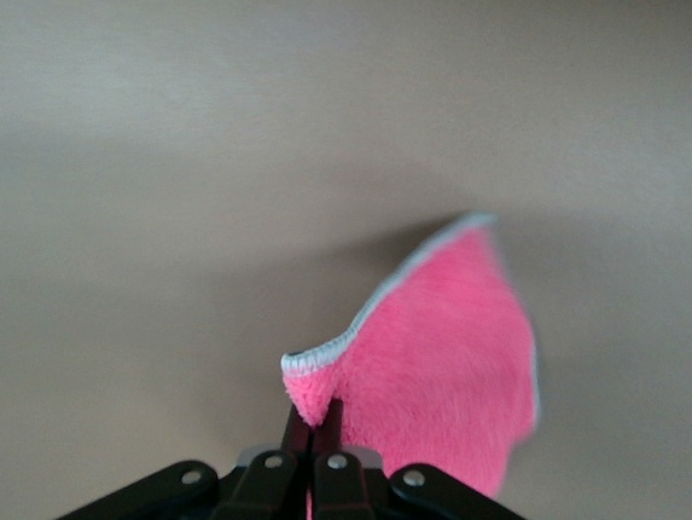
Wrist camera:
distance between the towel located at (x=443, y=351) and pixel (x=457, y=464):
0.054 m.
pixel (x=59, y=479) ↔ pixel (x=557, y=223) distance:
0.321 m.
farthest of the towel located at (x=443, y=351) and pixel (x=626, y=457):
Pixel (x=626, y=457).
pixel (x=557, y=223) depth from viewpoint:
0.241 m.
